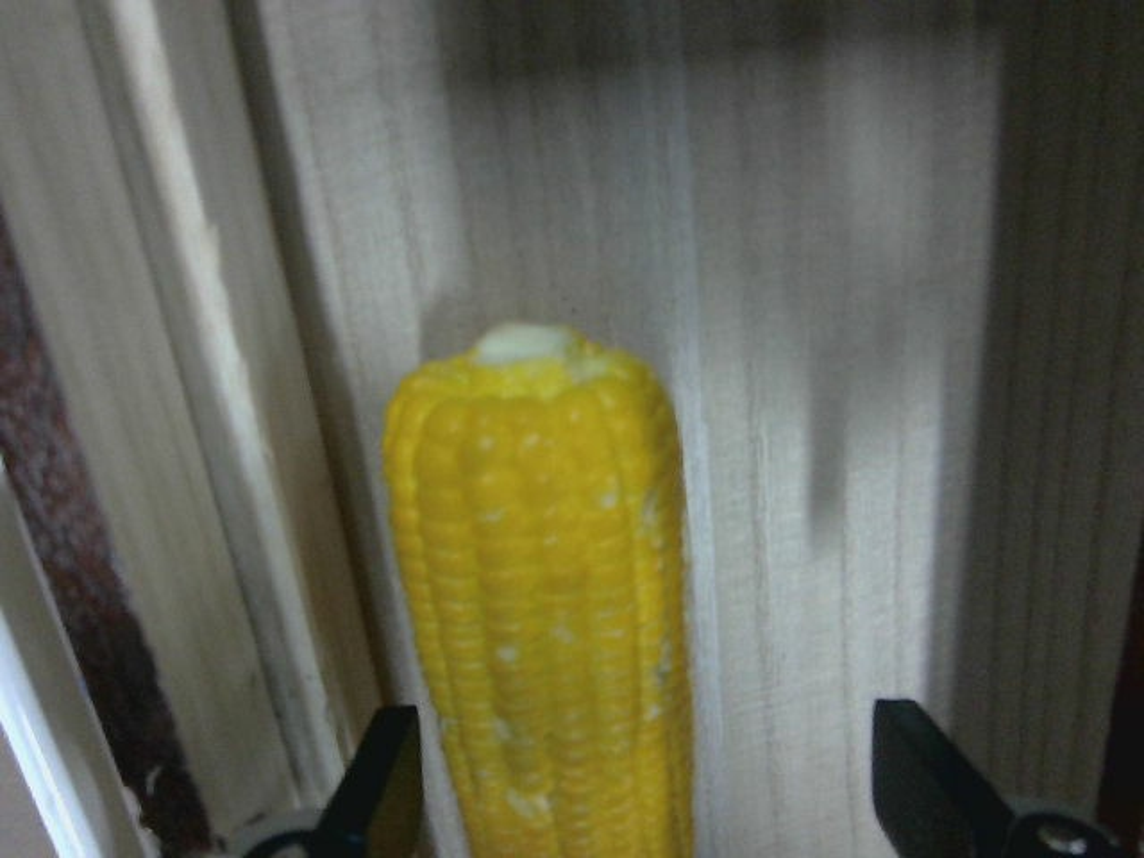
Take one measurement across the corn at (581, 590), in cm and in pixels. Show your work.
True size ≈ 4.7 cm
Edge pixels: (407, 599), (685, 586)
Size in pixels = √((685 - 407)² + (599 - 586)²) = 278 px
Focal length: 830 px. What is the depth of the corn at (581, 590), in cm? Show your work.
Depth = focal length × true size / size in pixels = 830 × 4.7 / 278 = 14.0 cm
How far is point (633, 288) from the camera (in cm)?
16.8
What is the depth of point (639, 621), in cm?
13.4
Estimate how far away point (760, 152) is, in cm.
16.2
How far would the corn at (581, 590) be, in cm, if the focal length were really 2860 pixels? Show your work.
Depth = focal length × true size / size in pixels = 2860 × 4.7 / 278 = 48.4 cm
